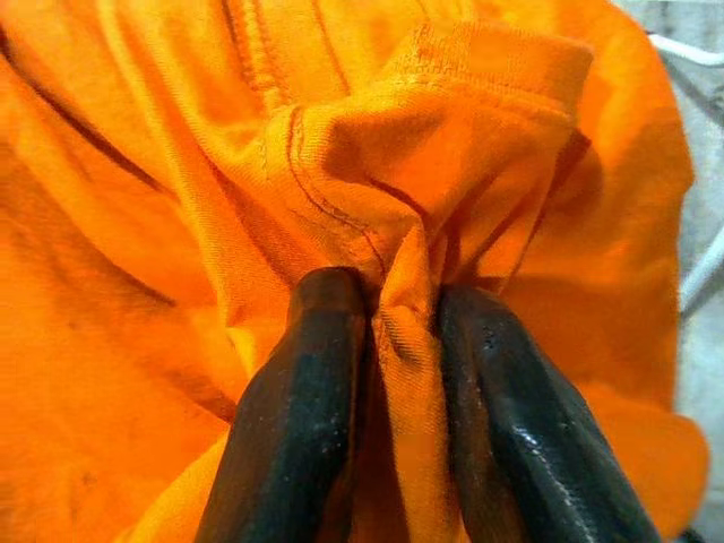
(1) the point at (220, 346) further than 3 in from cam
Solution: Yes.
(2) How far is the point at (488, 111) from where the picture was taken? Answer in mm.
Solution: Approximately 75 mm.
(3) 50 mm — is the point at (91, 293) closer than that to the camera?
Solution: No.
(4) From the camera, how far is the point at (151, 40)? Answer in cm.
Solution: Approximately 9.5 cm.
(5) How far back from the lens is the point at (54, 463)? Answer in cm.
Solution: Approximately 9.2 cm.
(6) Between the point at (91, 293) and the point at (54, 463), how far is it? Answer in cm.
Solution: Approximately 3.5 cm.
